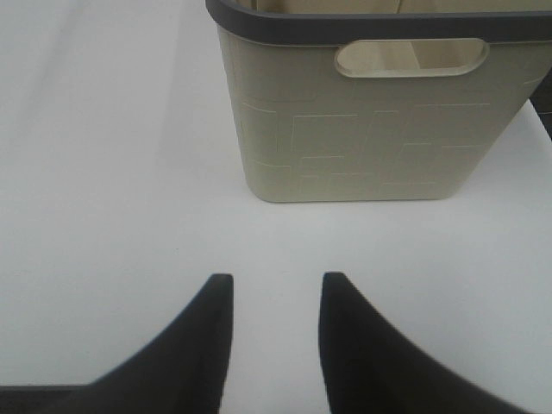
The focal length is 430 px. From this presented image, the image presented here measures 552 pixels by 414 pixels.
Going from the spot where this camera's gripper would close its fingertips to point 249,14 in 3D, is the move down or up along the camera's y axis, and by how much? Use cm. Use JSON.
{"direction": "up", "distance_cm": 13.2}

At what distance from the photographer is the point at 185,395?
2.51 inches

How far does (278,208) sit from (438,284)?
0.157 metres

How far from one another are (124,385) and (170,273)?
0.319m

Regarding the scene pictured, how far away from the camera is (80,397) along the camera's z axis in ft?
0.208

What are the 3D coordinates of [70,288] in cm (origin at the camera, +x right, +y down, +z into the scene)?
(-17.4, 8.2, 36.8)

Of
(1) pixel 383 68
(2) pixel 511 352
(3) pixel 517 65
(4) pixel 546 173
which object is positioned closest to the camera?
(3) pixel 517 65

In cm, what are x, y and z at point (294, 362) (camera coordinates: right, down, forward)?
(1.4, 13.1, 33.1)

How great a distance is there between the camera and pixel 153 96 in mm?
511

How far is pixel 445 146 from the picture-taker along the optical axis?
34.7 centimetres

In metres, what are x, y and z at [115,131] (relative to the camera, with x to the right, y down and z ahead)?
(-0.177, -0.066, 0.477)

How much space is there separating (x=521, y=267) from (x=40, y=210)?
0.443 meters

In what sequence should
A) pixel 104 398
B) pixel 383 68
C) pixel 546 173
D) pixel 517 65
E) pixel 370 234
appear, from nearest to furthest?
pixel 104 398 < pixel 517 65 < pixel 370 234 < pixel 546 173 < pixel 383 68

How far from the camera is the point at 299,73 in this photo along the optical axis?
27.8 centimetres

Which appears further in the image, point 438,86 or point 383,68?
point 383,68

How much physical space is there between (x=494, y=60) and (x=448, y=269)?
18.3 cm

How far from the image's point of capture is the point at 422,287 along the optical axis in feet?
1.207

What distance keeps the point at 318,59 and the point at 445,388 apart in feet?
0.759

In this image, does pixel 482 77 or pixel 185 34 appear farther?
pixel 185 34

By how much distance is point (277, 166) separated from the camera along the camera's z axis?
0.363 m

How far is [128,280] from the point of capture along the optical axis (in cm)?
37.2

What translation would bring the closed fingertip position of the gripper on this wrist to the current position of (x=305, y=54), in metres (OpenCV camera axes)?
(0.018, -0.115, 0.144)

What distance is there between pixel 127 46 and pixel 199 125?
0.182 metres

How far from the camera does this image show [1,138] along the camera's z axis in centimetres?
47.2

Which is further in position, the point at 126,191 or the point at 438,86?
the point at 126,191

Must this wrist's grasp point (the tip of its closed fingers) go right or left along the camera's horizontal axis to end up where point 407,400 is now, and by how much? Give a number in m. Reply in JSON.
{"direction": "right", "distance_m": 0.019}

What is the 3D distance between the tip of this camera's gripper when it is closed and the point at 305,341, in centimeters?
23.8
